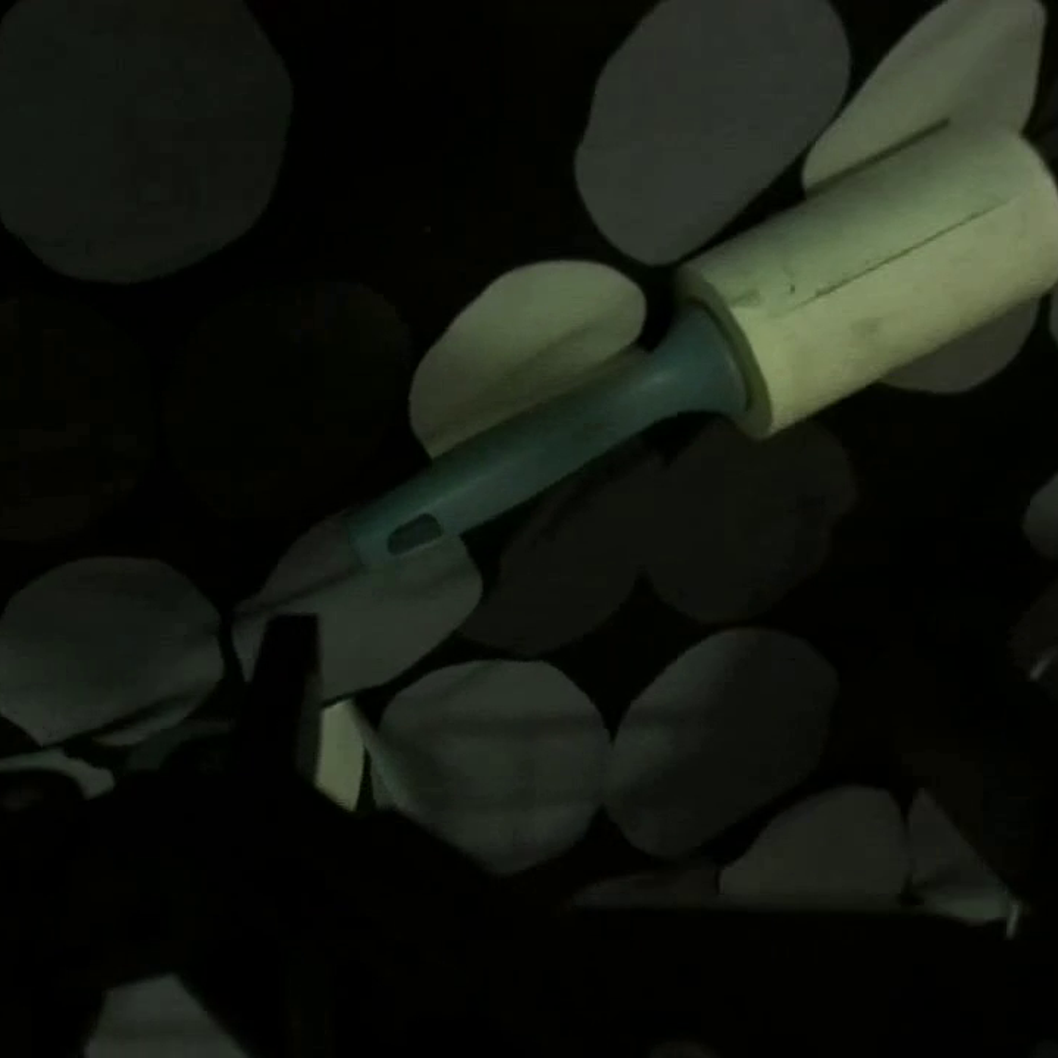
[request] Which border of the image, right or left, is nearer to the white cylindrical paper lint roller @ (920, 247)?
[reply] right
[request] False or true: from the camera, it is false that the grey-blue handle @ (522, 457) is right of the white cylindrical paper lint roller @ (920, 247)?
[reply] true
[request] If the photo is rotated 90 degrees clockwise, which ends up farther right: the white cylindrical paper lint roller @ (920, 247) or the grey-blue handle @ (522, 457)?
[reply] the white cylindrical paper lint roller
